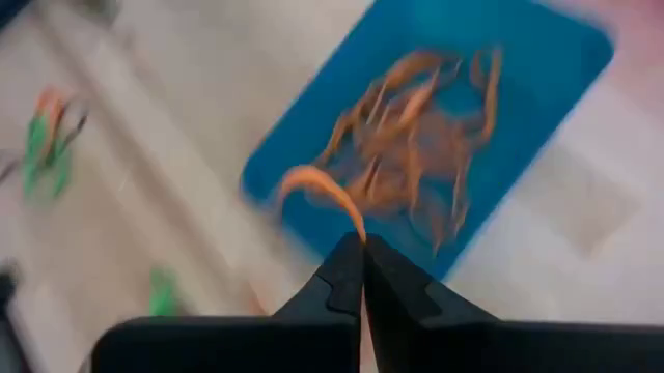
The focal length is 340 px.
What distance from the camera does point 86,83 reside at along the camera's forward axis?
1.113 ft

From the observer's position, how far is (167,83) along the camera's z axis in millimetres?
314

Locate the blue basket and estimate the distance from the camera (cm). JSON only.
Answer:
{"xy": [540, 62], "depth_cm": 20.9}

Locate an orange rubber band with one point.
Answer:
(311, 176)

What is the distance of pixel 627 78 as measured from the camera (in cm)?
22.1

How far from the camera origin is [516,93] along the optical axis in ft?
0.761

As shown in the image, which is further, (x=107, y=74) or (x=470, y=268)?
(x=107, y=74)

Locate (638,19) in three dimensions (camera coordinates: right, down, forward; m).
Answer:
(0.207, -0.115, 0.227)

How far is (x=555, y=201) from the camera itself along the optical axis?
216mm

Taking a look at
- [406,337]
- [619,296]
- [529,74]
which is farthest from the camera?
[529,74]

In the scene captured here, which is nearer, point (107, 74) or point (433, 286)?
point (433, 286)

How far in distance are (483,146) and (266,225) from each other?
0.550 ft

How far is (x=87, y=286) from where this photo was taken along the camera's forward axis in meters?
0.288

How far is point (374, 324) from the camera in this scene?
3.47 inches

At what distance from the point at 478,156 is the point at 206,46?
10.14 inches

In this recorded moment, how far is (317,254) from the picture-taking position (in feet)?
0.797

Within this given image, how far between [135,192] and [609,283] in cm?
35.8

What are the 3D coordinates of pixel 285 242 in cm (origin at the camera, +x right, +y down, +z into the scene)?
(-3.6, 4.1, 25.3)

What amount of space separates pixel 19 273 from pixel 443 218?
1.239 ft
